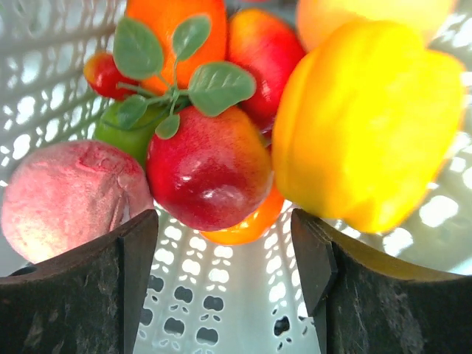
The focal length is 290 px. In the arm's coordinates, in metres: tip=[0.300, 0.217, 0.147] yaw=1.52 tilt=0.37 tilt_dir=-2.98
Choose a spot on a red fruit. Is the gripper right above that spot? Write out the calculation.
Red fruit: at (210, 172)
Going straight down, the gripper lands at: (224, 210)
Offset right in the picture ≈ -0.007 m
Offset up in the picture ≈ 0.021 m
Picture right, in the arm's axes = (cos(yaw), sin(yaw)) = (cos(1.52), sin(1.52)) = (0.051, 0.999)
Picture up, in the arm's axes = (-sin(yaw), cos(yaw)) = (-0.999, 0.051)
Move = offset right × picture right + offset up × picture up = -0.007 × (0.051, 0.999) + 0.021 × (-0.999, 0.051) = (-0.021, -0.006) m
New position = tip + move = (0.300, 0.217) + (-0.021, -0.006) = (0.279, 0.211) m
Distance to move = √((-0.021)² + (-0.006)²) = 0.022 m
Lined up (within 0.02 m)? 0.022 ≥ 0.02, so no
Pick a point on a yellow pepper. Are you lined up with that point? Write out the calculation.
Yellow pepper: at (402, 118)
Going straight down, the gripper lands at: (224, 210)
Offset right in the picture ≈ 0.072 m
Offset up in the picture ≈ 0.055 m
Picture right, in the arm's axes = (cos(yaw), sin(yaw)) = (cos(1.52), sin(1.52)) = (0.051, 0.999)
Picture up, in the arm's axes = (-sin(yaw), cos(yaw)) = (-0.999, 0.051)
Move = offset right × picture right + offset up × picture up = 0.072 × (0.051, 0.999) + 0.055 × (-0.999, 0.051) = (-0.051, 0.075) m
New position = tip + move = (0.300, 0.217) + (-0.051, 0.075) = (0.249, 0.292) m
Distance to move = √((-0.051)² + 0.075²) = 0.091 m
Lined up (within 0.02 m)? 0.091 ≥ 0.02, so no
